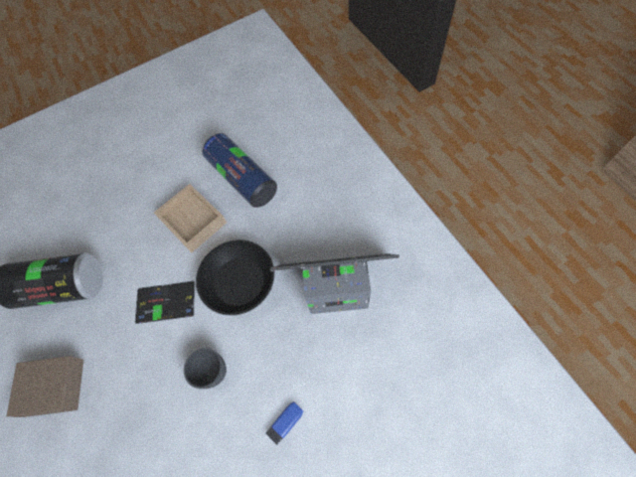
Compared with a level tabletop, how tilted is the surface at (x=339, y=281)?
around 0°
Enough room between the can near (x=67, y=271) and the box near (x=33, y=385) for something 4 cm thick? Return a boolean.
true
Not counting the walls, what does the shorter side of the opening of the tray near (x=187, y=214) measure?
around 6 cm
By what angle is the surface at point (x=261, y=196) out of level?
around 89°
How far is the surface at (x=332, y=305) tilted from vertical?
around 0°
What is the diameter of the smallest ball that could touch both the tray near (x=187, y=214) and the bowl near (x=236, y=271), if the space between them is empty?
around 4 cm
